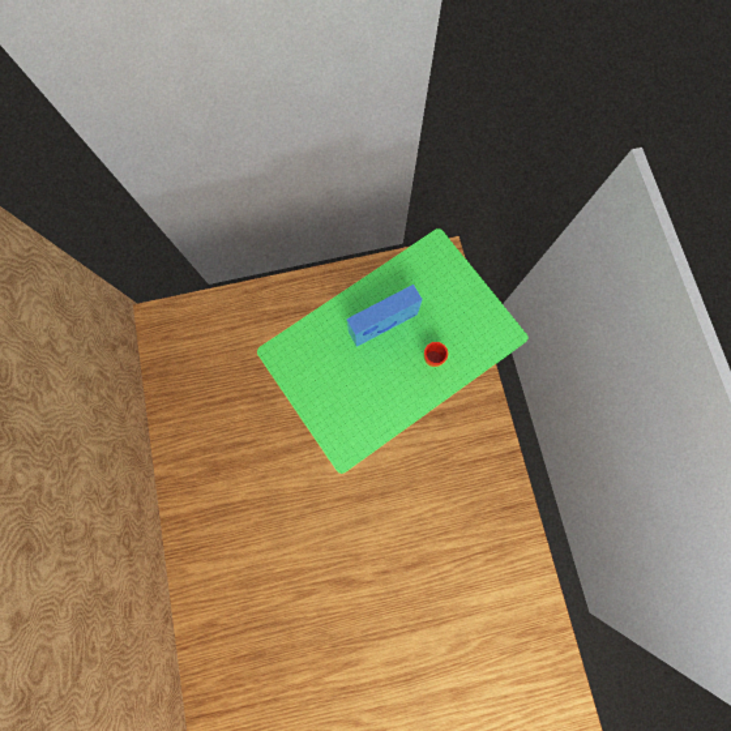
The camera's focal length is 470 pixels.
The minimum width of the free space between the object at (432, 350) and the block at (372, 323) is 7.5 centimeters.
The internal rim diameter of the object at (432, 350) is 4.1 centimeters.
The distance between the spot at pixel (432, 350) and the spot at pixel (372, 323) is 15.9 centimeters.
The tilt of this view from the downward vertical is 12°.
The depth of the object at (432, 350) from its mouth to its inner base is 4.2 centimeters.
